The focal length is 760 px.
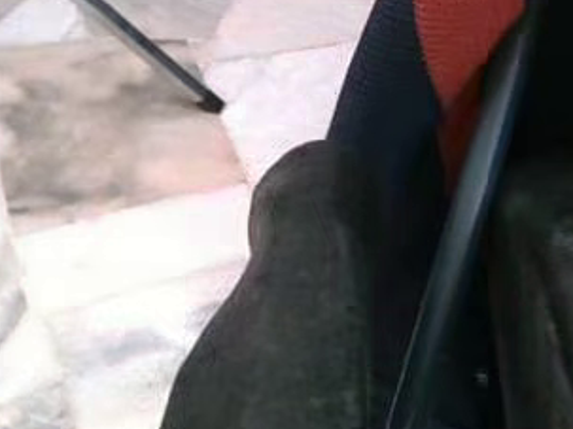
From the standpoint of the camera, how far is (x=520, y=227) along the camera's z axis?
0.08 meters

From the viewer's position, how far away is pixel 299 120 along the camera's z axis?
1023 millimetres

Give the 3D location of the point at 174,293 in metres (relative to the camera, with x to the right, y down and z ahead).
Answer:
(-0.128, 0.092, 0.917)

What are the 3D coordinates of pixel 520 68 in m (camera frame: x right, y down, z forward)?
(0.026, -0.016, 0.081)

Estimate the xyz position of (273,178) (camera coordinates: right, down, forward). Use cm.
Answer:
(-0.1, -0.4, 9.4)

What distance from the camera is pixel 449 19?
81 mm

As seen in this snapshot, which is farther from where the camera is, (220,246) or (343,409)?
(220,246)

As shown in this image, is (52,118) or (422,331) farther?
(52,118)

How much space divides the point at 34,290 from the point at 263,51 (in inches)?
17.41

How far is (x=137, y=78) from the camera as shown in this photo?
3.612 ft

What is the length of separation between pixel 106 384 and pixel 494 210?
0.84 meters

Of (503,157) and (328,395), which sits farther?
(503,157)

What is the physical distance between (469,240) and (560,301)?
2.0 cm

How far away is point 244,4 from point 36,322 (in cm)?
54.4

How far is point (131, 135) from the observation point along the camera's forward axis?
1.05 m

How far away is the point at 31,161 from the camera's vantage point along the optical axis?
1051mm

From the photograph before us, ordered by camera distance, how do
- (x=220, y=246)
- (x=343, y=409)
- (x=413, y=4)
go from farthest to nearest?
(x=220, y=246) → (x=413, y=4) → (x=343, y=409)

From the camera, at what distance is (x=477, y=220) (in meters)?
0.08

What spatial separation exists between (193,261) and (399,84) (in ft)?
2.81

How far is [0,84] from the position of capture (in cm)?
113.6

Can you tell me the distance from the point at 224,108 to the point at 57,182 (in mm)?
236

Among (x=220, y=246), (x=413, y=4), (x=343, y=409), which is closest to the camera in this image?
(x=343, y=409)

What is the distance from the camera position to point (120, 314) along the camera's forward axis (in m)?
0.91
